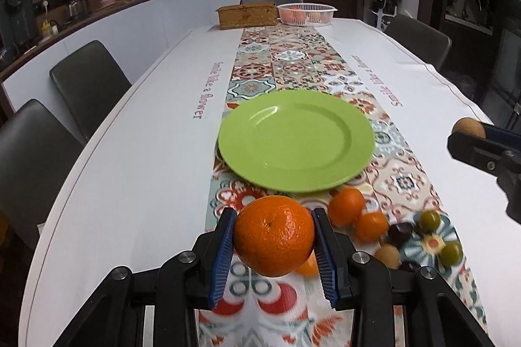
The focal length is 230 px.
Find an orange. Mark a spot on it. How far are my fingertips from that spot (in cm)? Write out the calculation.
Where the fingertips would meet: at (272, 215), depth ≈ 13.1 cm
Orange: at (275, 228), depth ≈ 9.1 cm
Forward = object depth − fingertip depth = 9.1 − 13.1 = -4.0 cm
Right of the fingertips ≈ 0.1 cm
Down from the fingertips ≈ -0.5 cm
Total distance = √(forward² + right² + down²) = √((-4.0)² + 0.1² + (-0.5)²) = 4.0 cm
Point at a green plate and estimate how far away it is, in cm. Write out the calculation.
Location: (285, 141)
Edge pixels: (218, 141), (374, 141)
Span in the image = 374 − 218 = 156 px
Physical span ≈ 21.1 cm
Distance = focal length × physical span ÷ span in the image = 230 × 21.1 ÷ 156 = 31.1 cm
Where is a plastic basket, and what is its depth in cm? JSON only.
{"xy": [294, 14], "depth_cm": 82.5}
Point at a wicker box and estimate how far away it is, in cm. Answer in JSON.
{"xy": [251, 14], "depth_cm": 86.1}
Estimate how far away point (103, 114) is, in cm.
80.3
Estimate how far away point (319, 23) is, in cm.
84.9
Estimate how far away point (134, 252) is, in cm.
21.4
